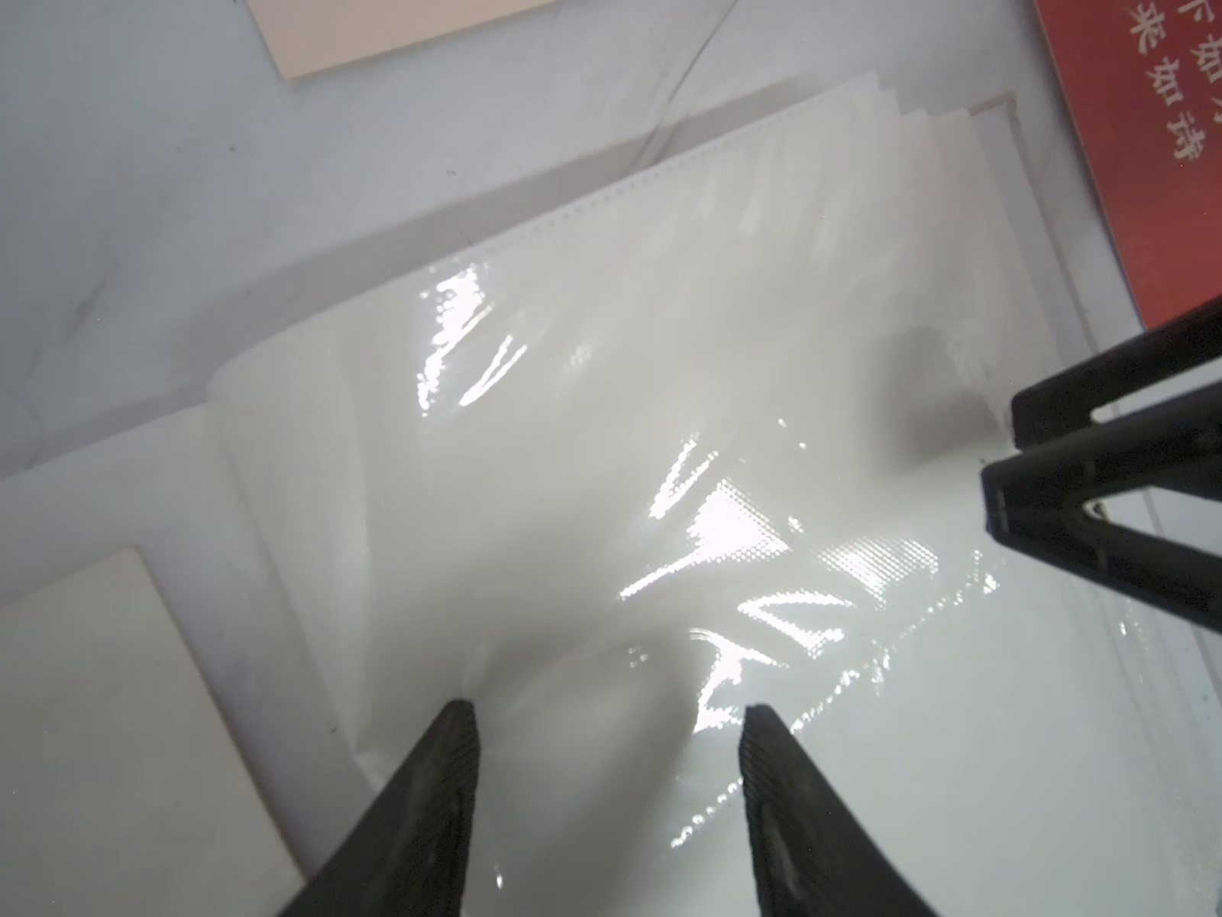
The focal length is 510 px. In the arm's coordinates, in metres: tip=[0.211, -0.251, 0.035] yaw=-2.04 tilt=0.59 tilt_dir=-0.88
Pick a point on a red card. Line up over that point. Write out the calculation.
Red card: pixel (1181, 144)
Spot straight below the gripper: (602, 698)
Offset right in the picture: about 0.208 m
Offset up in the picture: about 0.153 m
Picture right, in the arm's axes = (cos(yaw), sin(yaw)) = (cos(-2.04), sin(-2.04)) = (-0.452, -0.892)
Picture up, in the arm's axes = (-sin(yaw), cos(yaw)) = (0.892, -0.452)
Move = offset right * picture right + offset up * picture up = 0.208 * (-0.452, -0.892) + 0.153 * (0.892, -0.452) = (0.042, -0.255) m
New position = tip + move = (0.211, -0.251) + (0.042, -0.255) = (0.253, -0.506) m
Distance to move = sqrt(0.042^2 + (-0.255)^2) = 0.258 m
Lined up before the move (within 0.02 m)? 0.258 >= 0.02, so no
